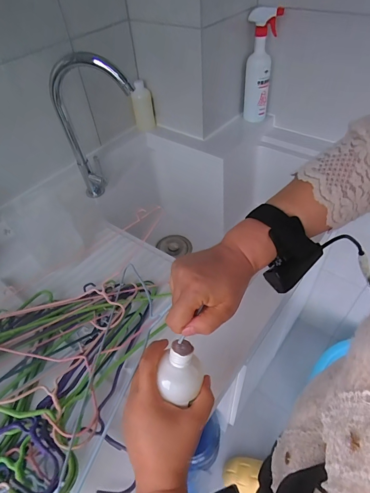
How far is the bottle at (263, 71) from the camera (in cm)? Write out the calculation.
Edges: (267, 6), (247, 121)
Real size ≈ 32.3 cm
Size in the image = sqrt((267 - 247)^2 + (121 - 6)^2) = 117 px
Focal length ≈ 300 px
Depth = focal length * real size / size in the image = 300 * 32.3 / 117 = 82.8 cm
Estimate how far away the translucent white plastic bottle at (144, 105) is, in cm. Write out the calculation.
Edges: (137, 80), (148, 131)
Real size ≈ 15.2 cm
Size in the image = sqrt((148 - 137)^2 + (131 - 80)^2) = 52 px
Depth = focal length * real size / size in the image = 300 * 15.2 / 52 = 87.7 cm
